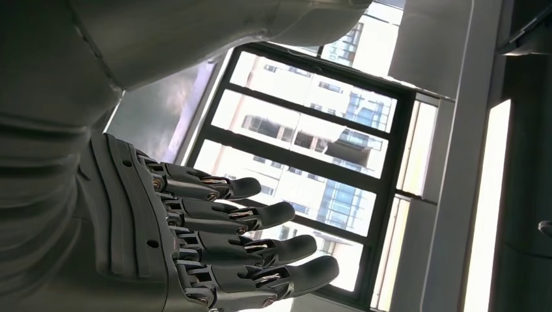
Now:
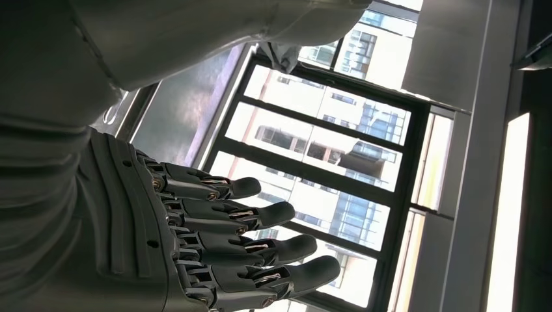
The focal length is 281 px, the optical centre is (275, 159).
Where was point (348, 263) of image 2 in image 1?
[335, 249]
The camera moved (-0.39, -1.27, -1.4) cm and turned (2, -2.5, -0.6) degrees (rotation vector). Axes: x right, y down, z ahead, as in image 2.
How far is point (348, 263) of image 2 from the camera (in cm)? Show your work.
In image 1: (335, 249)
Lens distortion: small
Without the rotation = (335, 249) rotated by (-2, 2.5, 0.6) degrees = (348, 262)
Shift in y = 262 - 263 = -1 px, too small to triangulate
Depth by eye ≈ 210.2 cm
